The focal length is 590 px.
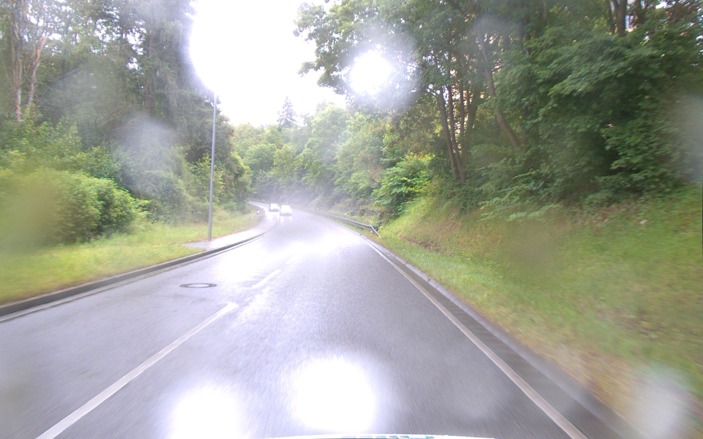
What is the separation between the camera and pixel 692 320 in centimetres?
807

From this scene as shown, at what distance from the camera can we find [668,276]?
10117 millimetres

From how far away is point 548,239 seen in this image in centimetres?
1724

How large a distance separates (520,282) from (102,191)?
18906mm

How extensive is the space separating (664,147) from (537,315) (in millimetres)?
8451

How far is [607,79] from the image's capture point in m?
14.9

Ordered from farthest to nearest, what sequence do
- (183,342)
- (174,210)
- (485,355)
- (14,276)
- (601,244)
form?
(174,210) > (601,244) > (14,276) > (183,342) > (485,355)

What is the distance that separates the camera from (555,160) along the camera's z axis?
18.1m

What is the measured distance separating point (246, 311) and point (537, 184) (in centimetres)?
1203

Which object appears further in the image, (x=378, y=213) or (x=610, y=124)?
(x=378, y=213)

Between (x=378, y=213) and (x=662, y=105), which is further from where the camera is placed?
(x=378, y=213)

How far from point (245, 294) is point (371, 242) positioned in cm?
2014

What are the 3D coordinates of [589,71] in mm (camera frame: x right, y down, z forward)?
(5847, -3478, 14892)

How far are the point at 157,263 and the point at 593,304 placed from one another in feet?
37.5

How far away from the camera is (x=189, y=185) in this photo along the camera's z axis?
172 ft

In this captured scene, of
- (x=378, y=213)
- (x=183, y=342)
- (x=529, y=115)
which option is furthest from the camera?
(x=378, y=213)

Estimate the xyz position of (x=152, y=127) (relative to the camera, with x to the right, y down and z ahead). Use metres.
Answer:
(-15.40, -6.32, 44.39)

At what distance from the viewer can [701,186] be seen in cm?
1356

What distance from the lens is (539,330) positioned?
288 inches

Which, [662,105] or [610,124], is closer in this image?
[662,105]

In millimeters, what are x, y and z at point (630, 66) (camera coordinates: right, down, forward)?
(6782, -3537, 14665)

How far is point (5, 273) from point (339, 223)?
54.7 metres

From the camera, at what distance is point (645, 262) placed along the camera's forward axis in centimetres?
1129
